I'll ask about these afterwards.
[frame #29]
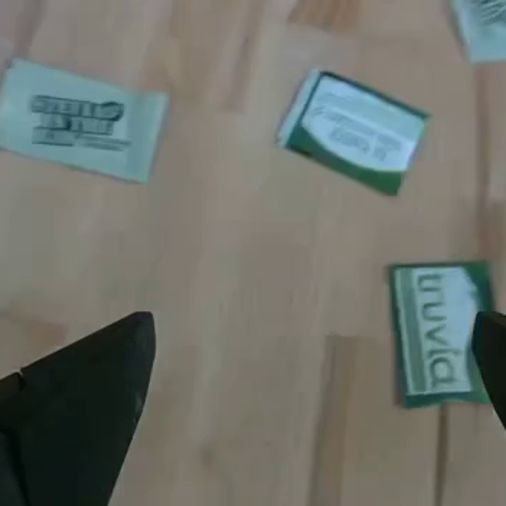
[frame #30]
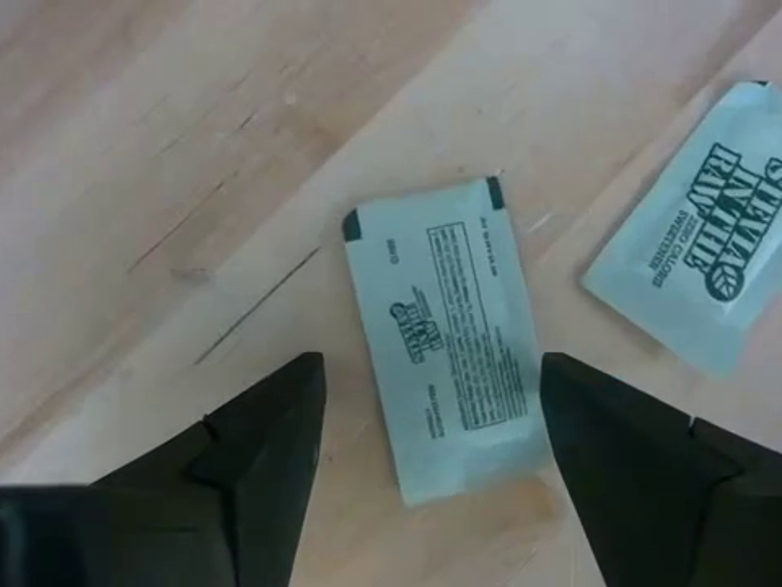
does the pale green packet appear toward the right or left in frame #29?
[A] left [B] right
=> A
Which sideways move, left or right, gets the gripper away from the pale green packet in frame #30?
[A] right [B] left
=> B
